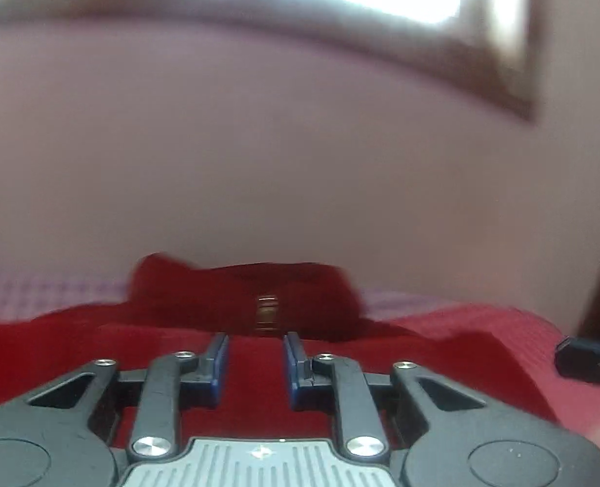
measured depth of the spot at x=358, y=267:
0.472 m
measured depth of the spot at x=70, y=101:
0.305 m
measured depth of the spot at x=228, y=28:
0.320 m
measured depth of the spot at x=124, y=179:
0.357 m
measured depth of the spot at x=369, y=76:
0.373 m
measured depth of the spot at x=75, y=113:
0.313 m
